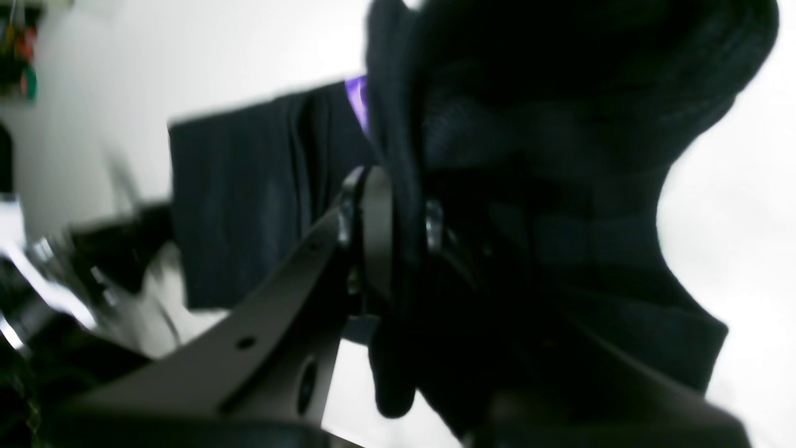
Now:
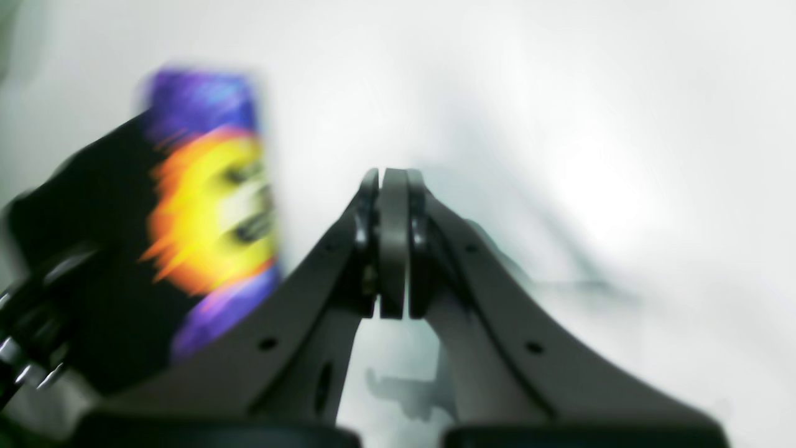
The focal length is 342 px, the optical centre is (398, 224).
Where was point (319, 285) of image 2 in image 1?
on the gripper
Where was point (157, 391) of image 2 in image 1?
on the gripper
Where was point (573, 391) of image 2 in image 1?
on the gripper
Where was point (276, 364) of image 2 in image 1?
on the gripper
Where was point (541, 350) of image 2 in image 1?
on the gripper
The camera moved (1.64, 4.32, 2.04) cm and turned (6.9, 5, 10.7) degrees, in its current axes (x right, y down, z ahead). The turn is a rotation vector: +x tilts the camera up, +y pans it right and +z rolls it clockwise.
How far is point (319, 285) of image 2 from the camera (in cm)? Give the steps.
In image 1: it moves with the camera, so can't triangulate
Depth by eye ≈ 7.4 cm
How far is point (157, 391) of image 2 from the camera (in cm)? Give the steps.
In image 1: it moves with the camera, so can't triangulate
Depth by eye ≈ 5.0 cm
